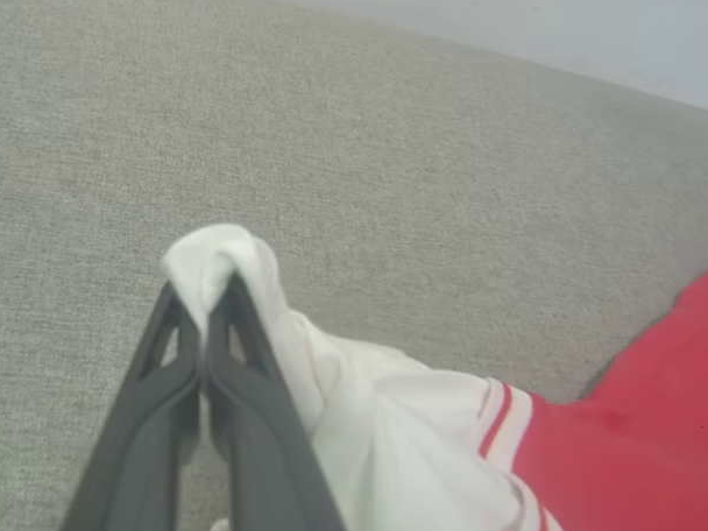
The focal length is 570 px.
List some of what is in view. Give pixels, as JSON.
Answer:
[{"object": "white sleeve", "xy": [416, 455]}]

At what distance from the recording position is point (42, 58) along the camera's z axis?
251mm

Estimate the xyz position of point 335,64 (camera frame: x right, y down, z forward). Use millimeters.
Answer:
(-12, -124, 353)

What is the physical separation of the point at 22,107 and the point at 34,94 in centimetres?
1.2

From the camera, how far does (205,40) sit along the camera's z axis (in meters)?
0.317

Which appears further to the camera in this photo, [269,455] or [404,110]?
[404,110]

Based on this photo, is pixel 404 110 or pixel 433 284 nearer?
pixel 433 284

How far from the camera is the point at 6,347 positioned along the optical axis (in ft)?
0.536

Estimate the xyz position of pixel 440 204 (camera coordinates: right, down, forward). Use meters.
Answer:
(0.041, -0.030, 0.295)

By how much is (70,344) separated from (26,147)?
0.095 meters

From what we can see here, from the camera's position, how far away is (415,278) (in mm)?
256

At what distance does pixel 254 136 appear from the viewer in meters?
0.272

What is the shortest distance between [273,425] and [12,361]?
0.133 meters

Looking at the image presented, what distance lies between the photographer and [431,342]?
0.238 metres

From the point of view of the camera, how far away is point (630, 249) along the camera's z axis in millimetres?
337

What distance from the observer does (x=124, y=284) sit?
194 millimetres

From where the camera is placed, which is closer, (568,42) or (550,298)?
(550,298)

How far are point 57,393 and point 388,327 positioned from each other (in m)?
0.126
